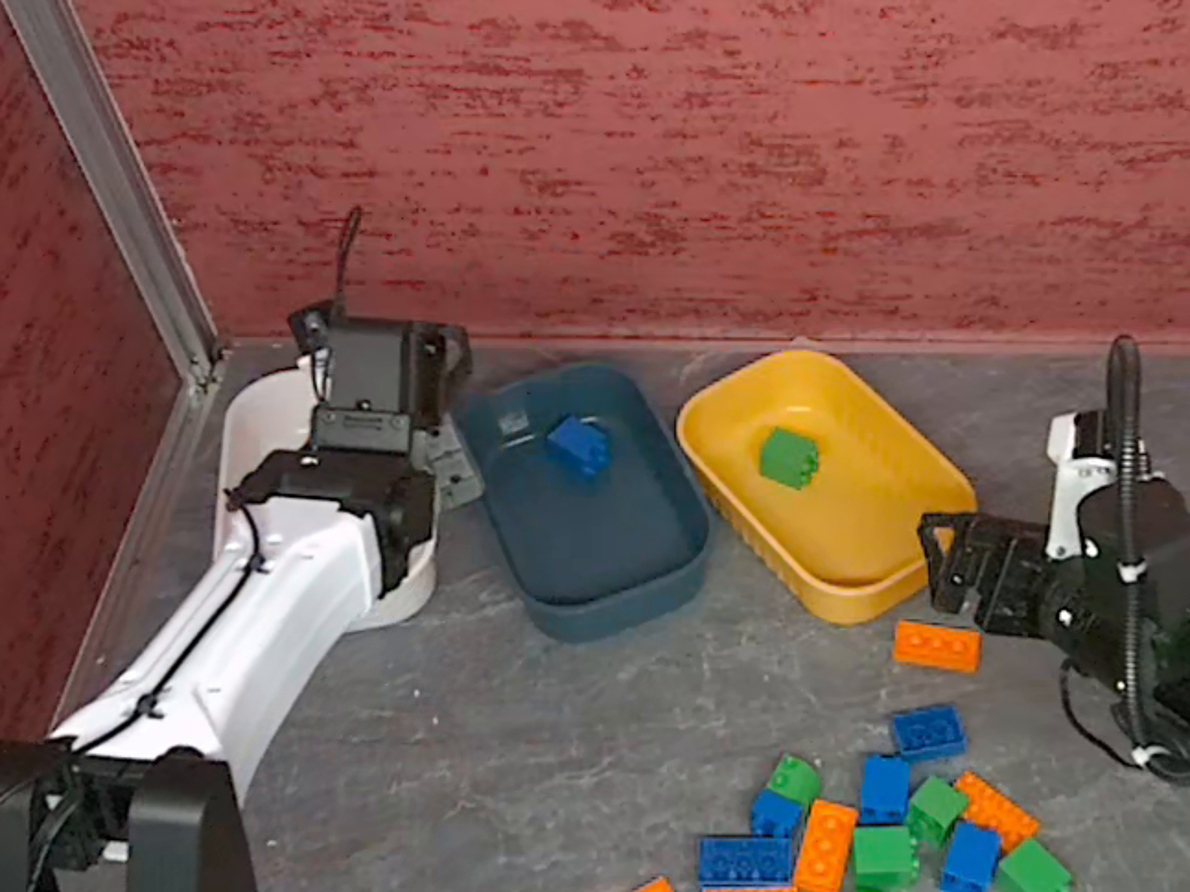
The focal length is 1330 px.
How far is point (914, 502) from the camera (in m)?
1.101
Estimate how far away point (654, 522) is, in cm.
109.6
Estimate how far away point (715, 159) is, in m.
1.105
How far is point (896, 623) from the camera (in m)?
1.041
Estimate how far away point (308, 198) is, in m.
1.143
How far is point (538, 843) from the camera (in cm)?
94.3
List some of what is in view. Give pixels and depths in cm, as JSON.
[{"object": "blue lego", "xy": [920, 732], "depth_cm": 97.5}, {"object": "green lego", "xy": [1032, 872], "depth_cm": 89.9}, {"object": "blue lego brick in teal bin", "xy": [579, 446], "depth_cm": 114.5}, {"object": "blue lego", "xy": [883, 786], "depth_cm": 94.8}, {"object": "blue lego", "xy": [966, 874], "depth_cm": 89.6}, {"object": "dark teal plastic bin", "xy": [662, 528], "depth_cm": 110.0}]
